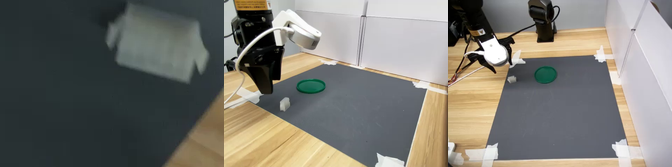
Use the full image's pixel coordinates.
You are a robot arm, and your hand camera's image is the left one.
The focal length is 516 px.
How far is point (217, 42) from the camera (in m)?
0.181
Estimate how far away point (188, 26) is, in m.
0.176
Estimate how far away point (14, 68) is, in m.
0.188
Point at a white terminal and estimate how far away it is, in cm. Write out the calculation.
Location: (157, 42)
Edges: (107, 29), (209, 56)
Span in the image = sqrt((209 - 107)^2 + (56 - 29)^2) = 106 px
Actual span ≈ 3.4 cm
Distance from the camera = focal length * actual span / span in the image = 516 * 3.4 / 106 = 16.6 cm
